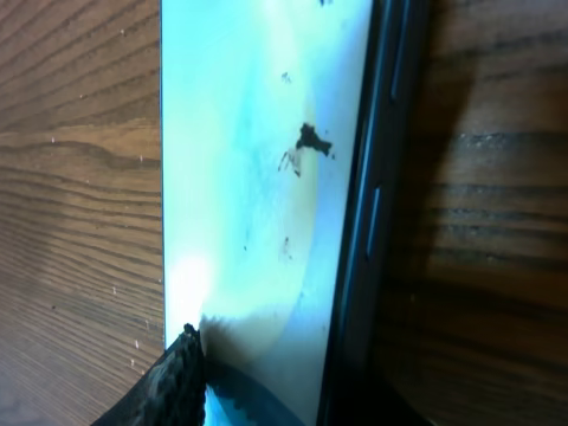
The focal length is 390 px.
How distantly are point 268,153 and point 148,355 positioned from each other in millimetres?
107

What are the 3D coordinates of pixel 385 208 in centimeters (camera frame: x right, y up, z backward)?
(1.9, 0.1, -7.4)

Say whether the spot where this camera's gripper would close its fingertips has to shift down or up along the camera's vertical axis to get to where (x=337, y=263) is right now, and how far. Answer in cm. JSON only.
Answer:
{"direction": "up", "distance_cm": 2.5}

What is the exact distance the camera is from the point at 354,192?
0.229 feet

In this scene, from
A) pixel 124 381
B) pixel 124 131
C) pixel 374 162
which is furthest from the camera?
pixel 124 381

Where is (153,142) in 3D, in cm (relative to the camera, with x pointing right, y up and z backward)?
(-4.1, 2.2, -11.8)

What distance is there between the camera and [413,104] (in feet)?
0.24

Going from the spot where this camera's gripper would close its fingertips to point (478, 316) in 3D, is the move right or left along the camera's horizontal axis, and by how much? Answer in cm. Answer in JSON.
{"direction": "right", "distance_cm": 4.1}

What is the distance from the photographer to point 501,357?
7.5 centimetres

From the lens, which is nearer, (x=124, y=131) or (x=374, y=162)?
(x=374, y=162)

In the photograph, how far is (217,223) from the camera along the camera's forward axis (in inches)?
3.56

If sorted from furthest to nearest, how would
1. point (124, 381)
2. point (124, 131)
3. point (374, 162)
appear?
point (124, 381) → point (124, 131) → point (374, 162)

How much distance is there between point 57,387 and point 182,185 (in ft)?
0.57

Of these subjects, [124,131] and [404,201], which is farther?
[124,131]

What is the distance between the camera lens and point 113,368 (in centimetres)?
16.3

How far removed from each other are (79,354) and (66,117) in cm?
11.1

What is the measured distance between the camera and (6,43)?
15.4 cm

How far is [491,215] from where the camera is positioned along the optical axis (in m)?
0.07

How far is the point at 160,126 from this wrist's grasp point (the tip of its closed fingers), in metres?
0.07

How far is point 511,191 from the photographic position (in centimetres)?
6.9

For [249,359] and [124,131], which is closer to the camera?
[249,359]

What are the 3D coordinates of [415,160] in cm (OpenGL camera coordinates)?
(2.6, 1.0, -7.6)

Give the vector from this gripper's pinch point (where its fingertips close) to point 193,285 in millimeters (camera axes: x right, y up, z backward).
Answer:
(-21, 16, -4)

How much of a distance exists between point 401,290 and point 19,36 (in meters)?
0.17

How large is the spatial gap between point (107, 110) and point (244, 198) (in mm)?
74

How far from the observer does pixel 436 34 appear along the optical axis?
69mm
